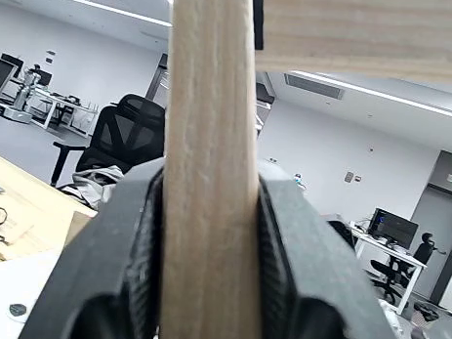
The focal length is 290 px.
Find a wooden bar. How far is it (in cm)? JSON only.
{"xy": [211, 335], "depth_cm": 6.5}
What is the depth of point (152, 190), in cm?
7.2
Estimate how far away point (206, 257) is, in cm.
6.8
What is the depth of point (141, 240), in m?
0.059
